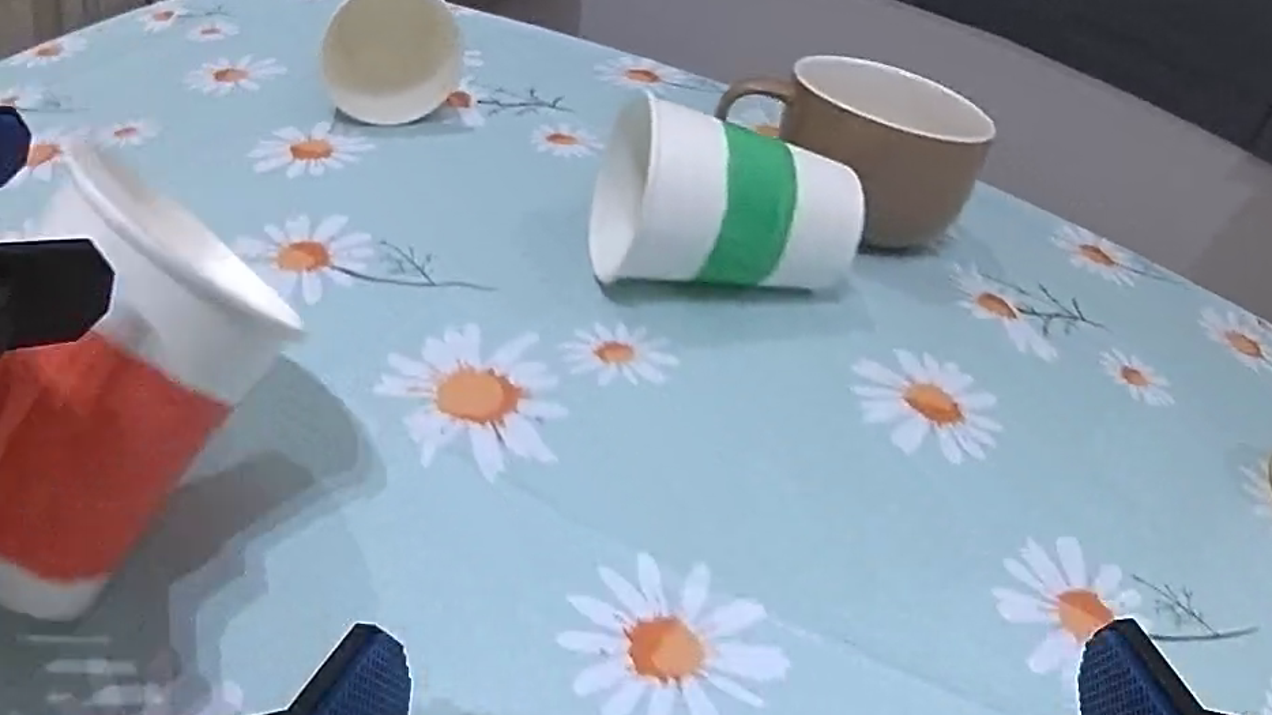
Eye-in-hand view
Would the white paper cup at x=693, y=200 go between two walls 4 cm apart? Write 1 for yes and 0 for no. 0
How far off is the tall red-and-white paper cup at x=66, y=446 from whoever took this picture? 12.6 cm
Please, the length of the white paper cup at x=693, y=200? 10.8 cm
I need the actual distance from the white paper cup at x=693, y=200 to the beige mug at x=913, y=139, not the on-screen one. 11.1 cm
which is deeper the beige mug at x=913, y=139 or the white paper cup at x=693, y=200 the beige mug
